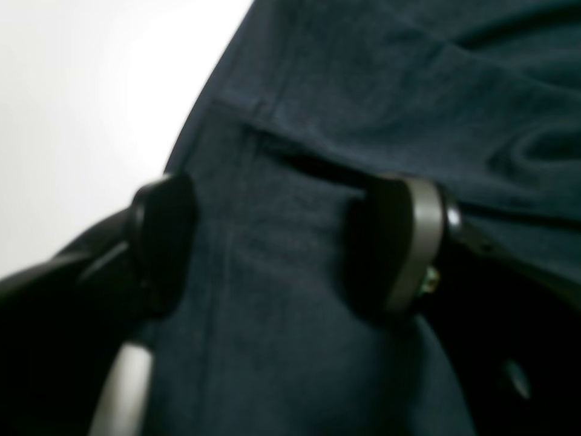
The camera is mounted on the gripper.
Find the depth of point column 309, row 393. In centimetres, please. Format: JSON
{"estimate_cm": 10}
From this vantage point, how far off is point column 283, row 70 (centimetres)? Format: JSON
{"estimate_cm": 12}
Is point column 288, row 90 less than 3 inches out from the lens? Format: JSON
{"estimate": false}
